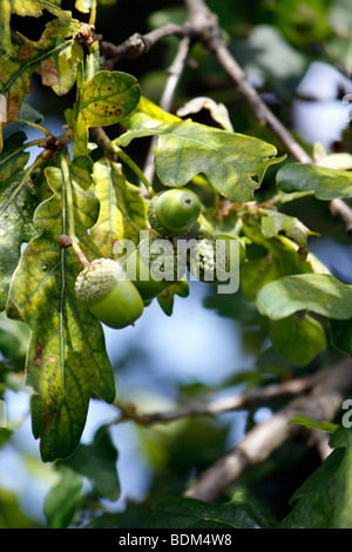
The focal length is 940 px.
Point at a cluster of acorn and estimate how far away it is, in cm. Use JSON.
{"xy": [143, 287], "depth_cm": 37.0}
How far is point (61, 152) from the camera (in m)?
0.390
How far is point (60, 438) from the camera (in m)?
0.368
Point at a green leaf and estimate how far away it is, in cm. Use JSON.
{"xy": [59, 327], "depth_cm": 37.3}
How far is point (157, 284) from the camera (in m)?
0.372
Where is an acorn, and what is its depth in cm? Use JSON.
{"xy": [109, 294], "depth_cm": 35.1}
